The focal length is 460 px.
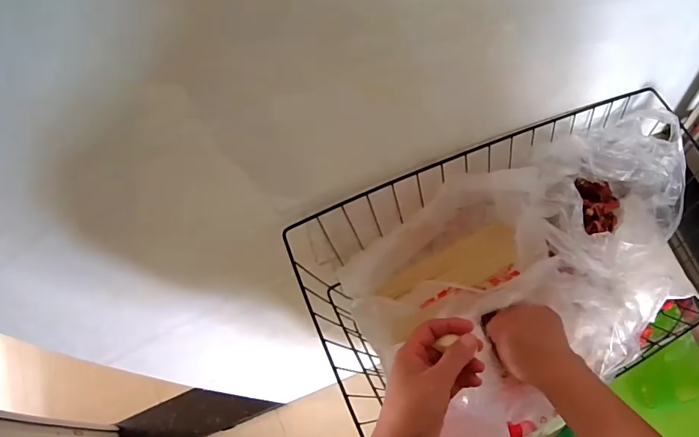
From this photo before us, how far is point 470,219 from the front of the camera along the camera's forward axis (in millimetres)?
545

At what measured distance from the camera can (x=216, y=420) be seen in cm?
135.2

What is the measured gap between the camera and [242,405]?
1305 millimetres

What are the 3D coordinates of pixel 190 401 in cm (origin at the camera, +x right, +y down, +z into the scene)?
(-54.9, 56.2, 136.2)

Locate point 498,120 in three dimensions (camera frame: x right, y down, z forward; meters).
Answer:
(0.155, -0.108, 0.469)

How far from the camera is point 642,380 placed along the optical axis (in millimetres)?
1022

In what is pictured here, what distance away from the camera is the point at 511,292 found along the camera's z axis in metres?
0.465

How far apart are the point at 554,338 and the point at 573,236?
11.3 cm

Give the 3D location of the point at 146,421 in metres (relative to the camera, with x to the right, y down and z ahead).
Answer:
(-0.697, 0.609, 1.291)

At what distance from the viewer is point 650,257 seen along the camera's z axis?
0.459m

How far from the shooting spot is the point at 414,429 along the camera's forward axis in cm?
34.6

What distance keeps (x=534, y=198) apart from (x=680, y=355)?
2.819ft

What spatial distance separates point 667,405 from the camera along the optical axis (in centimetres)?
104.9

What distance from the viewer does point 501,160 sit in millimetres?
508
